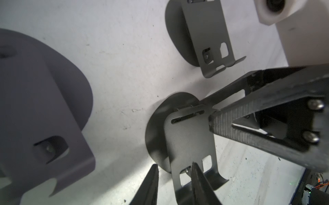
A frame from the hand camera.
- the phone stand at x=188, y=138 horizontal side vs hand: right
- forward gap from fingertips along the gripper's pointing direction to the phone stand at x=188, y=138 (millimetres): 24
